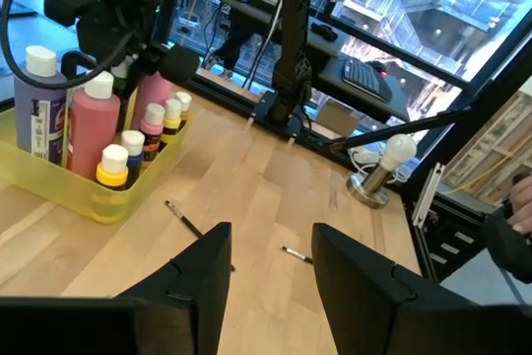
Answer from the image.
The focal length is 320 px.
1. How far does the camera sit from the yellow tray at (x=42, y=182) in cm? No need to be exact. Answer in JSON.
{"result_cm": 37}
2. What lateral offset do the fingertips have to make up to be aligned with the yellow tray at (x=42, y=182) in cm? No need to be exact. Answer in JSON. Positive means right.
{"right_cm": -24}
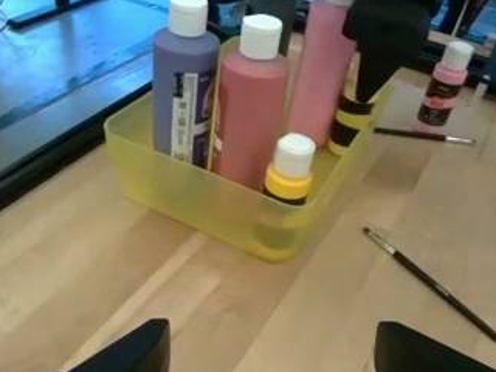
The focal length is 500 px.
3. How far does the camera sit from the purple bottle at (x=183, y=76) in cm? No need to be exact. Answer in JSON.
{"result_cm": 37}
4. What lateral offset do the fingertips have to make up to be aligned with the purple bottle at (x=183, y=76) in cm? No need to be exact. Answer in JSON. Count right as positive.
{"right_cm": -4}
